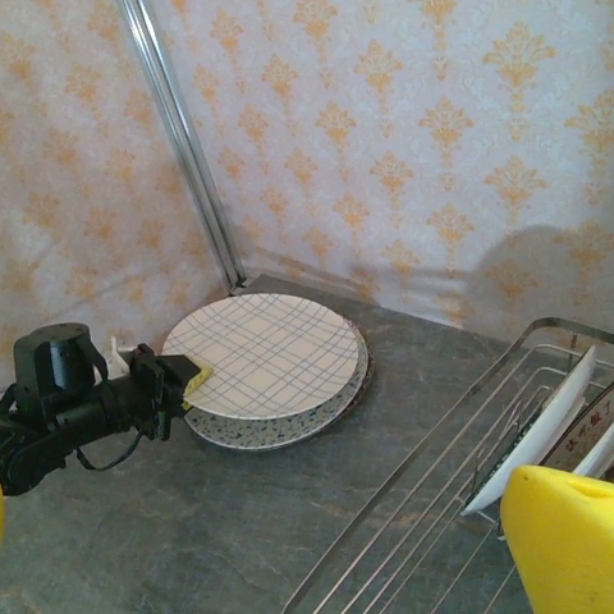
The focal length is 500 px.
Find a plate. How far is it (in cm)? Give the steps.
Location: (536, 438)
Edge pixels: (480, 509), (594, 364)
Size in pixels = √((594 − 480)² + (509 − 364)²) = 184 px
True size ≈ 14.2 cm
Depth = focal length × true size / size in pixels = 500 × 14.2 / 184 = 38.6 cm
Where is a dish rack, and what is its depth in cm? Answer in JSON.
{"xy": [412, 557], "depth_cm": 46.6}
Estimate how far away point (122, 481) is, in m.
0.635
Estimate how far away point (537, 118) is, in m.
0.462
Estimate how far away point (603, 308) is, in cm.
52.7
